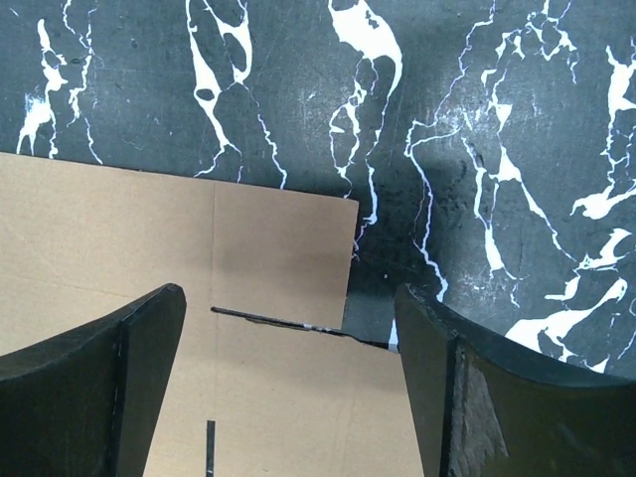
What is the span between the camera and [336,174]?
167mm

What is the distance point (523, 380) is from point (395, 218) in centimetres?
10.6

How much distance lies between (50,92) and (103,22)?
0.126ft

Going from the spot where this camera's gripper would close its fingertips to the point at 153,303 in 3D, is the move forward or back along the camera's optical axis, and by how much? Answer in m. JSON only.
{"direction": "back", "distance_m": 0.029}

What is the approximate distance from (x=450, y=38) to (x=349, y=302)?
0.106 meters

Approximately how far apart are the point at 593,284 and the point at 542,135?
0.060 meters

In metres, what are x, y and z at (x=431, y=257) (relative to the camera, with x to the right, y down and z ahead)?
(0.045, 0.008, 0.170)

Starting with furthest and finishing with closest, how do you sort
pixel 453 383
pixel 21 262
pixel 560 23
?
pixel 21 262 → pixel 560 23 → pixel 453 383

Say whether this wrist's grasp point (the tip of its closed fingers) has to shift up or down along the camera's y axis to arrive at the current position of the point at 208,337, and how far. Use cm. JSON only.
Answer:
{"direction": "down", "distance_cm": 2.6}

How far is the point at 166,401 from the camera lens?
211 mm

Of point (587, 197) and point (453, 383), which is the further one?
point (587, 197)

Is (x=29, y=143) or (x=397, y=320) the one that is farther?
(x=29, y=143)

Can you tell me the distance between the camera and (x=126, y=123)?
6.87 inches

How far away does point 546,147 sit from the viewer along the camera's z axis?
0.499ft

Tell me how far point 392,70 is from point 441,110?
2.3cm

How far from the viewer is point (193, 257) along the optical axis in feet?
0.612

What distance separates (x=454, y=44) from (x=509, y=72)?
0.82 inches

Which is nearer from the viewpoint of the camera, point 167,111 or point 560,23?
point 560,23

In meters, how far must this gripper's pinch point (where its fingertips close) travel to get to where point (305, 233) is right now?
0.035

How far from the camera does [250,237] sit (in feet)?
0.590

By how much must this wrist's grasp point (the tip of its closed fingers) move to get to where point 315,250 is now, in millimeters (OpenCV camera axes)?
(10, -14, 28)

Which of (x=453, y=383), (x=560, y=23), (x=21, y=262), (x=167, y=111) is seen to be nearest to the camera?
(x=453, y=383)

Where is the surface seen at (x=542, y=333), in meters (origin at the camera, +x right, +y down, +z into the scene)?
(0.089, 0.038, 0.171)

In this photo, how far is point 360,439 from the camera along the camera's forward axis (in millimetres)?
200

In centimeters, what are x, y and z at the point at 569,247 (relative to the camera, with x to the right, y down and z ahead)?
(9.3, 0.4, 16.1)

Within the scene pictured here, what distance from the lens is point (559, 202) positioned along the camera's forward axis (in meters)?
0.156

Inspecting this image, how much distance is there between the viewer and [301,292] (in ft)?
0.600
